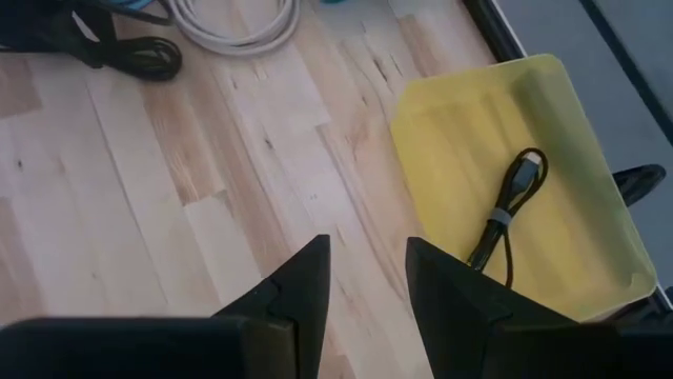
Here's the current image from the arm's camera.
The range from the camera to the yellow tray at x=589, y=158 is 0.362 metres.
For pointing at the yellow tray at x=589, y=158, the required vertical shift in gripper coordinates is down.
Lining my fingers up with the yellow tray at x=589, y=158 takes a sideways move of 0.260 metres right.
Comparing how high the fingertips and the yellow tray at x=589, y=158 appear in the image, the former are lower.
